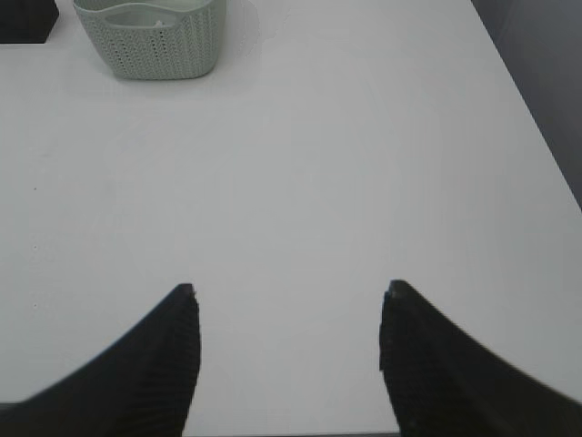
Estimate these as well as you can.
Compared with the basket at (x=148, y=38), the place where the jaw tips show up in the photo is lower.
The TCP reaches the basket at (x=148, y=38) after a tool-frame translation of 14 centimetres left, 3 centimetres up and 40 centimetres forward.
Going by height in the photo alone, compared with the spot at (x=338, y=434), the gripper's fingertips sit higher.
